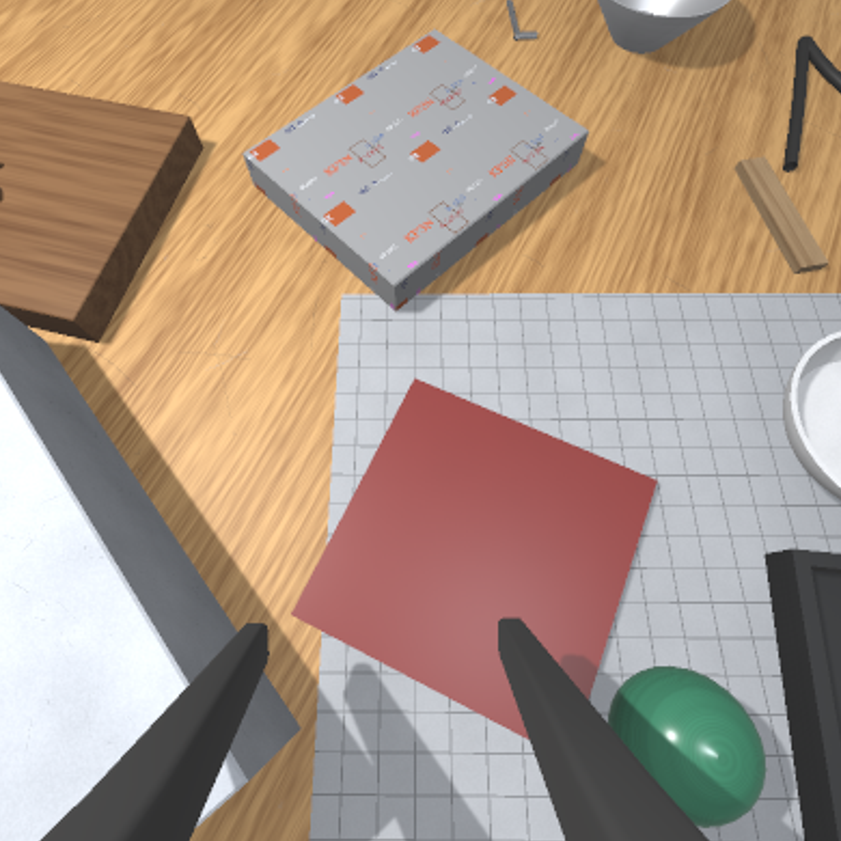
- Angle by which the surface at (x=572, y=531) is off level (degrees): 0
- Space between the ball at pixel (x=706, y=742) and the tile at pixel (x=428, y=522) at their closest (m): 0.008
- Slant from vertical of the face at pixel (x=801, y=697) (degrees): 0
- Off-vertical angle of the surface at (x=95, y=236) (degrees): 90
